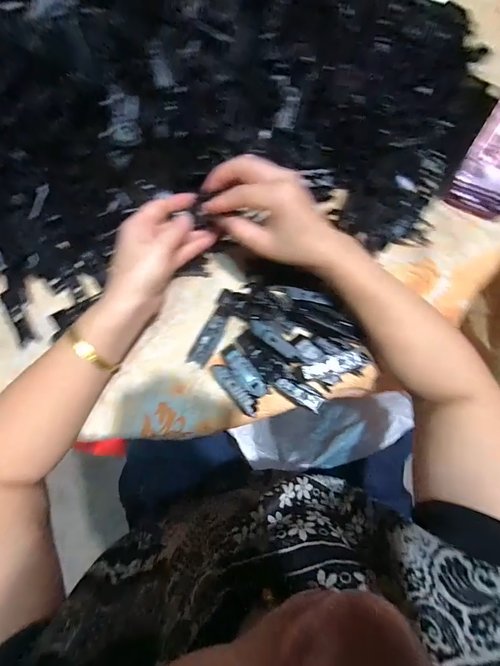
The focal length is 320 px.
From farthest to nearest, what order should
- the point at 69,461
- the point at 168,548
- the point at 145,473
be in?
the point at 69,461 > the point at 145,473 > the point at 168,548

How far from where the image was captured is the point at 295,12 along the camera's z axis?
33.8cm

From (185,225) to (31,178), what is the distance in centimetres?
16.5

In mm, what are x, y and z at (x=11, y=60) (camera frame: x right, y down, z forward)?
(-211, -241, 284)

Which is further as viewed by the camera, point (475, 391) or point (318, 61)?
point (318, 61)

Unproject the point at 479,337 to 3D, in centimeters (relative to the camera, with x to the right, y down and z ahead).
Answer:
(55.8, 1.0, 78.1)

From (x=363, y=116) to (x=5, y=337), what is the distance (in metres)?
0.461

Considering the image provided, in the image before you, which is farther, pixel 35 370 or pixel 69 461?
pixel 69 461

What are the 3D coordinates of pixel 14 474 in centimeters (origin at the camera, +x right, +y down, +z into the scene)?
(-19.9, 12.0, 27.1)

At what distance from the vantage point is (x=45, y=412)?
0.284 metres

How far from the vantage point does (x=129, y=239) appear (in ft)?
0.935

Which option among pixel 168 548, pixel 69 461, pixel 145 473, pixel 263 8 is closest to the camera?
pixel 168 548

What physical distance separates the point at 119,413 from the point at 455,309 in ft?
1.254

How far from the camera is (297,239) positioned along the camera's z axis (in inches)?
11.04

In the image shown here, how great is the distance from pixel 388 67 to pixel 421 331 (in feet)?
0.993

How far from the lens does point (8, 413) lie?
27.5 centimetres

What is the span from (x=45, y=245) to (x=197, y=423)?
0.822 feet

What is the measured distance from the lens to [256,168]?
273 millimetres

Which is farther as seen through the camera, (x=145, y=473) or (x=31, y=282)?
(x=145, y=473)

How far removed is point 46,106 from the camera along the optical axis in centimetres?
30.3

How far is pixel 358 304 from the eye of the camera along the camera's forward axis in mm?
313

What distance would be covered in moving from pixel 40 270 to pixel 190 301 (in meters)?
0.166

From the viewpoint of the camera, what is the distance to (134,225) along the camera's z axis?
0.945ft
